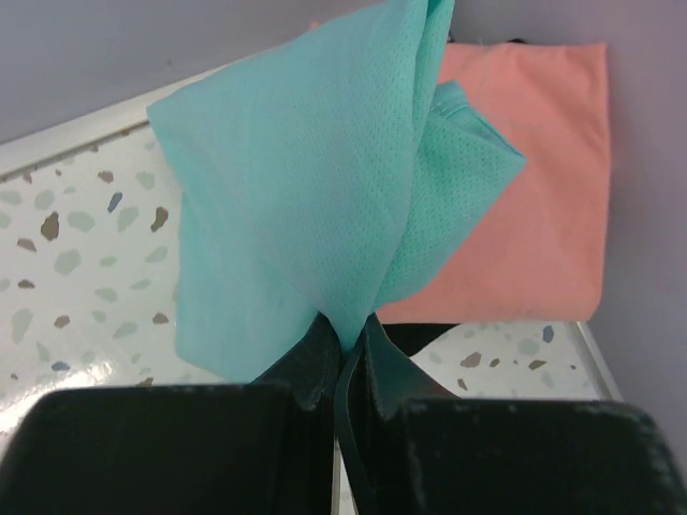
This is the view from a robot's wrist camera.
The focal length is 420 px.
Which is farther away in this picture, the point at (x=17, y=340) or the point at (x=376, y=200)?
point at (x=17, y=340)
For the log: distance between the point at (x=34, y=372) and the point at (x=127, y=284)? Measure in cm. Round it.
8
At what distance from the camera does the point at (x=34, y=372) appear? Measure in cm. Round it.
29
